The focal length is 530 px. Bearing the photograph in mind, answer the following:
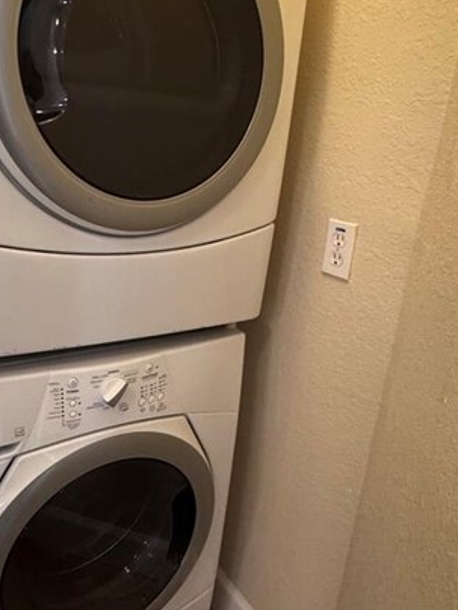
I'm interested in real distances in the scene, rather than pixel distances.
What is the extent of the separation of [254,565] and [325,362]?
1.96ft

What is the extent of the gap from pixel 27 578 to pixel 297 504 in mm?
564

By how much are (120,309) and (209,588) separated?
76 cm

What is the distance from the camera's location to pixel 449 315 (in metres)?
0.75

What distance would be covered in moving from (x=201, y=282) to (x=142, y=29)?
1.39 ft

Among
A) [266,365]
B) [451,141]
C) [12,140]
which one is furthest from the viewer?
[266,365]

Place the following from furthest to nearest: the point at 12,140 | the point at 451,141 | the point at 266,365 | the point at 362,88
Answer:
the point at 266,365
the point at 362,88
the point at 451,141
the point at 12,140

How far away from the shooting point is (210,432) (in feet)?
3.55

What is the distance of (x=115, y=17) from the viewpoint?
70cm

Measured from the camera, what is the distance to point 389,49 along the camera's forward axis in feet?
2.95

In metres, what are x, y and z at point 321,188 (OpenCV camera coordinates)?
(0.17, -0.23, 1.06)

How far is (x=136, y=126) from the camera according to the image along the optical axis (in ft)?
2.49

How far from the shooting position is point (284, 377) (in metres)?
1.20

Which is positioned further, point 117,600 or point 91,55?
point 117,600

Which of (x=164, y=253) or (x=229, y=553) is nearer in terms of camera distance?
(x=164, y=253)

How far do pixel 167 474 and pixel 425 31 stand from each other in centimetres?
88

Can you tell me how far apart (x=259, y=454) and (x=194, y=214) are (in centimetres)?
68

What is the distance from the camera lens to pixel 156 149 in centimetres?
79

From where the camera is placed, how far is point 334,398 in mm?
1081

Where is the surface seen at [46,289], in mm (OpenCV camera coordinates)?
(-280, -25, 773)

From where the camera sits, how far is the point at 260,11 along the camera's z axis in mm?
817

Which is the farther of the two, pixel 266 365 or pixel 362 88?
pixel 266 365

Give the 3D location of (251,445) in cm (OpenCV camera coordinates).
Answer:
(4, 33, 133)
